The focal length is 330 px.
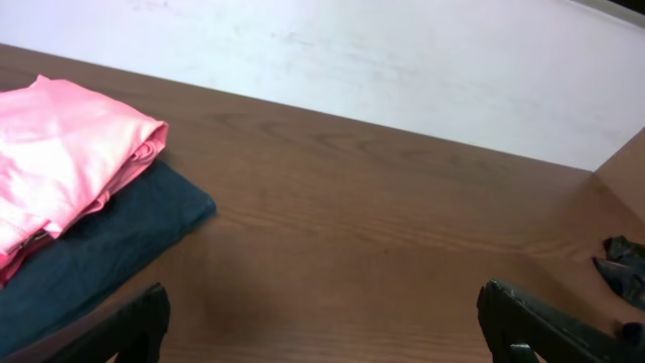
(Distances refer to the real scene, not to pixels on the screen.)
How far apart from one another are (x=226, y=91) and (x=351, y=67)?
0.266 meters

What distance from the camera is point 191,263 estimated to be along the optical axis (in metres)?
0.394

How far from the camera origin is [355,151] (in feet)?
2.200

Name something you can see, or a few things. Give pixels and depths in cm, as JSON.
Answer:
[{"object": "navy garment", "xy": [101, 251], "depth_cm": 31.1}, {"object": "pink shirt", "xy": [60, 160], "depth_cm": 29.9}]

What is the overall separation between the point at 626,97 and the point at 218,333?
1.034 metres

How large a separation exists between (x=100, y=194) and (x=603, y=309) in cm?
76.5

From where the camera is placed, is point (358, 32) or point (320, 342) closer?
point (320, 342)

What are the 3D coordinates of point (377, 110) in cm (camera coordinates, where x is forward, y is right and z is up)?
(75.2, 12.0, 16.4)

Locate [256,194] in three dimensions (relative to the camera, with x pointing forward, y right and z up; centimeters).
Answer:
(50.7, -10.6, -1.9)

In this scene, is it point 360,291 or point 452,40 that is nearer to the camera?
point 360,291

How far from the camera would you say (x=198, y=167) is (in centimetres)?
51.1

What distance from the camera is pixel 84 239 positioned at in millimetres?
317

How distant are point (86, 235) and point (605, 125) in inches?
44.44

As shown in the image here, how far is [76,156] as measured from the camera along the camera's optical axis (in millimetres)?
308

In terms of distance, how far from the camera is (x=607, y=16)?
65.9 cm

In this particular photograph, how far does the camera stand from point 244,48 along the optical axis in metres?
0.630

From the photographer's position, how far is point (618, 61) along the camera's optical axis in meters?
0.728

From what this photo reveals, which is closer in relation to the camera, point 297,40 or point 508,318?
point 508,318
